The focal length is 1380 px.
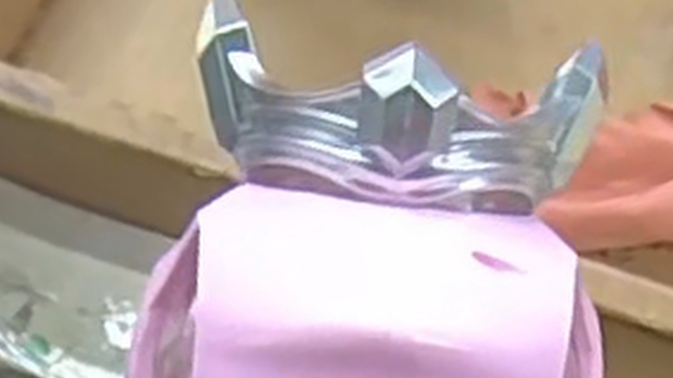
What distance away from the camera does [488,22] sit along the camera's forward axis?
46.6 cm

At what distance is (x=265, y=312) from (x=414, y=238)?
28 millimetres

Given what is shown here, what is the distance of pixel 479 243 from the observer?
0.757 feet

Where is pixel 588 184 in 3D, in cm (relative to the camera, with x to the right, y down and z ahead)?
(7.8, -0.1, 42.2)

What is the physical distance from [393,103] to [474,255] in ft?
0.09

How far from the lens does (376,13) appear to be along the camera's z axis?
45.9cm

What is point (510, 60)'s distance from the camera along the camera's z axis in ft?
1.51

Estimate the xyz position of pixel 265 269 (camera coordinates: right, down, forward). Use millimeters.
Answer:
(-12, 13, 229)

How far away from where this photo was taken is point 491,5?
0.47 metres

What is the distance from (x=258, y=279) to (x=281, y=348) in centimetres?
1.4

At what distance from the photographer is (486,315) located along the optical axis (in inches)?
8.76

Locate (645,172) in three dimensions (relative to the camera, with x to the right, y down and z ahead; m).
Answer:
(0.096, -0.005, 0.422)

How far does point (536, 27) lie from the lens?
1.537 feet

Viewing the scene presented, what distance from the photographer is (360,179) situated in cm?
23.8

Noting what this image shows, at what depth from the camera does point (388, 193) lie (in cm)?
23.7
